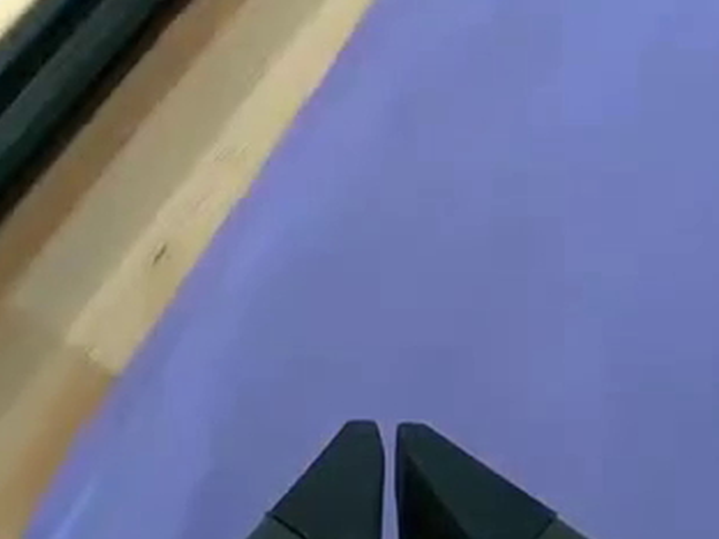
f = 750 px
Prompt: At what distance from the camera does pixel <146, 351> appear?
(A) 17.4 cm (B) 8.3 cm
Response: A

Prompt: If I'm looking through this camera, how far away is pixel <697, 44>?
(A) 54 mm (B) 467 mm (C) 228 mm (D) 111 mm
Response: C

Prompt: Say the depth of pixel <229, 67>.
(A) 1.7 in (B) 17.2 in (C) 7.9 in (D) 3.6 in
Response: C

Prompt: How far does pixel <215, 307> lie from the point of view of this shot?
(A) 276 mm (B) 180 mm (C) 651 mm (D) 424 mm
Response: B

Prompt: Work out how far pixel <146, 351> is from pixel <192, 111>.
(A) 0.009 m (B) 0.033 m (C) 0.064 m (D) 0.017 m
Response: C

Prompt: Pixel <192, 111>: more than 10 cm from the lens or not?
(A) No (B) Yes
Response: B

